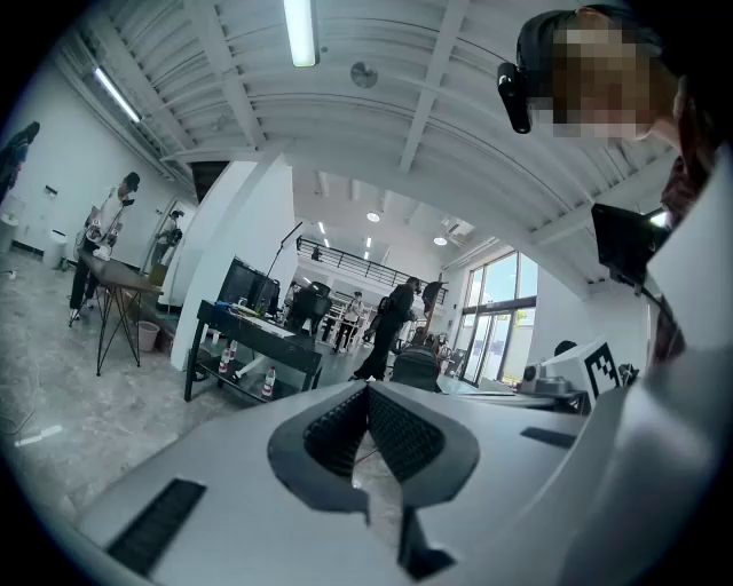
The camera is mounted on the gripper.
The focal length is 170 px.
Find which of the spot at pixel 275,167 and the spot at pixel 479,362 lies farther from the camera. Answer: The spot at pixel 479,362
Could you estimate how far the spot at pixel 360,151 is from the camera? Give it in centimeters. Answer: About 168 cm
Is the spot at pixel 252,153 more remote from the camera than the spot at pixel 493,377? Answer: No
distance from camera to the spot at pixel 372,167? Give it in centimeters. Answer: About 171 cm
How far does the spot at pixel 527,293 lie from the point of view of this shot? Give it in centimeters. Answer: About 374 cm
Please give distance of the spot at pixel 493,377 from the spot at pixel 372,167. Give it in centimeters. Answer: About 577 cm
If I drew a straight line from the spot at pixel 252,153 to the spot at pixel 527,293, how long would it be? Give it in centimeters. Answer: About 659 cm
